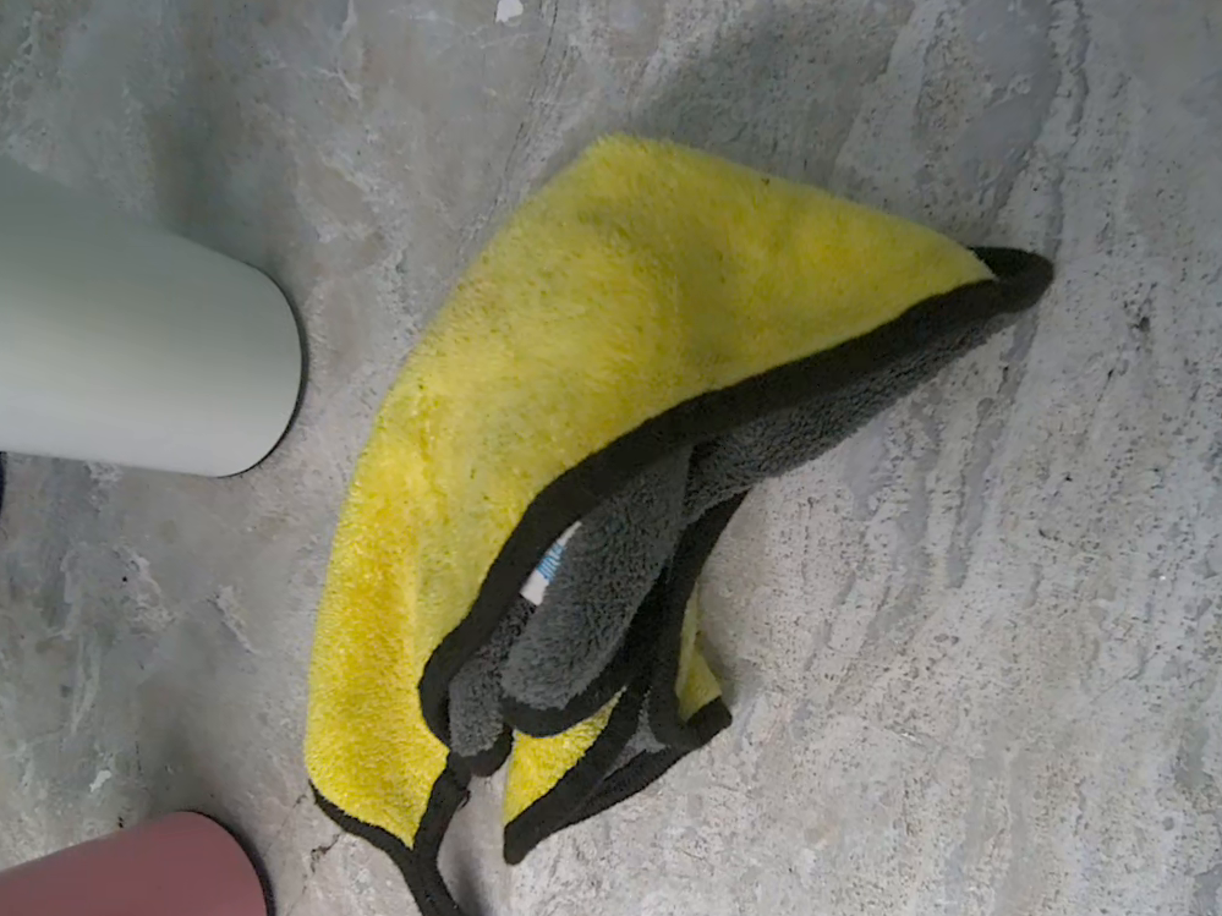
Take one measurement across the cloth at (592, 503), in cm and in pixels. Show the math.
Real span ≈ 19.3 cm
Opposite edges: (351, 833), (820, 192)
Span in pixels = √((820 - 351)² + (833 - 192)²) = 794 px
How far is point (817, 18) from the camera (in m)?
0.216
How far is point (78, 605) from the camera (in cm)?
29.6
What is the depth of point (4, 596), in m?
0.307
